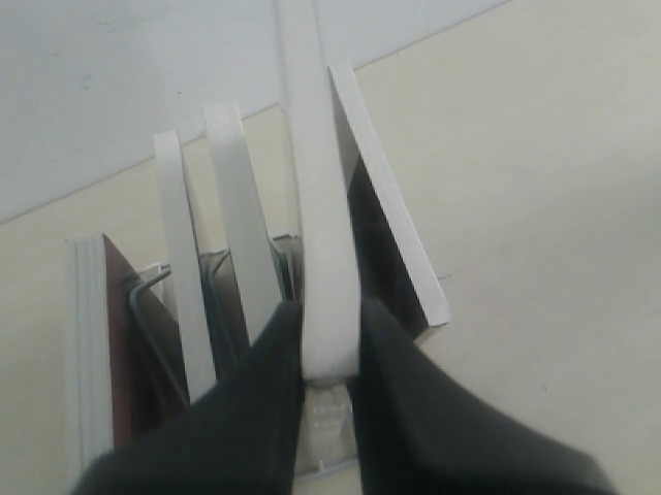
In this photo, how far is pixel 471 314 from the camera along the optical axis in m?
0.419

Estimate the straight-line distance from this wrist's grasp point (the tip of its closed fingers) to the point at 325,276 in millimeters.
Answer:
23

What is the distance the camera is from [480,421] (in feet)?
0.222

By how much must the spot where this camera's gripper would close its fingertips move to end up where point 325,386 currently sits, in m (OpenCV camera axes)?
(-0.002, 0.002, -0.013)

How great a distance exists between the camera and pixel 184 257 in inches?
8.56

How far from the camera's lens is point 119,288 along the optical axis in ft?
0.741

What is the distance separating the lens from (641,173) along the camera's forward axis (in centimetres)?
47.3

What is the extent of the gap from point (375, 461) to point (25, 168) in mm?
427

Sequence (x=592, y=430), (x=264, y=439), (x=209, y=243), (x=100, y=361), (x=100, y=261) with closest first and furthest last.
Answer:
(x=264, y=439) < (x=100, y=361) < (x=100, y=261) < (x=592, y=430) < (x=209, y=243)

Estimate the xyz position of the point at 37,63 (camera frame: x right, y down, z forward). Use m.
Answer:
(-0.195, -0.108, 0.345)

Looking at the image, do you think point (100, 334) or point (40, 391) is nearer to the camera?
point (100, 334)

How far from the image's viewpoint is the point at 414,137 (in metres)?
0.495

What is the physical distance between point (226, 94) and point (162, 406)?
11.32 inches

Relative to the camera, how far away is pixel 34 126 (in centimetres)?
38.9

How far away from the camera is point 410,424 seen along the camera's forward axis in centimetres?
6.6

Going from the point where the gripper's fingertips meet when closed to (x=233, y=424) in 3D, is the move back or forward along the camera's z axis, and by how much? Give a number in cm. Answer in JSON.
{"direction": "back", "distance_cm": 5.4}

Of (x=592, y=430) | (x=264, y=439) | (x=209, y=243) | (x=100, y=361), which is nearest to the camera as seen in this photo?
(x=264, y=439)

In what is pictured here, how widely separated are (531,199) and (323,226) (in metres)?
0.396

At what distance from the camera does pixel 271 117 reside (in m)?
0.506

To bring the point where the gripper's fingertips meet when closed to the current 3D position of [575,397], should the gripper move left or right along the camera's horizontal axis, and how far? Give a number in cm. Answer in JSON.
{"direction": "right", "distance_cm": 18.6}

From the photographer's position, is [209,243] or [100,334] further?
[209,243]

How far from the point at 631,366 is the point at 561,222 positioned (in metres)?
0.128

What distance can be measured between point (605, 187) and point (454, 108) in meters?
0.156

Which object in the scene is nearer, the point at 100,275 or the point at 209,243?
the point at 100,275

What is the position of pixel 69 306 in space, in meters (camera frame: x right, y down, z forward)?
(-0.104, 0.033, 0.206)

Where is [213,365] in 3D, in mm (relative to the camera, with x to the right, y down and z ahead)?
(-45, 55, 198)

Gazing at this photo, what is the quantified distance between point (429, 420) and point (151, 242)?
420mm
